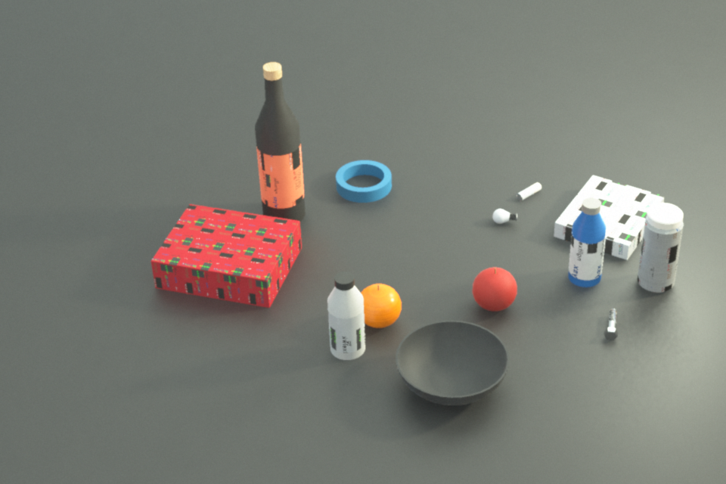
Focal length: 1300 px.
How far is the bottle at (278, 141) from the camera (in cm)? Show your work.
Physical size ≈ 7.3 cm
Endpoints: (256, 143), (299, 140)
Size in the image = √((299 − 256)² + (143 − 140)²) = 43 px
Distance from the camera = focal length × physical size ÷ size in the image = 1300 × 7.3 ÷ 43 = 220.7 cm
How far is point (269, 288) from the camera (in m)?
2.100
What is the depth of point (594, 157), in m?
2.435
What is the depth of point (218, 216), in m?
2.221
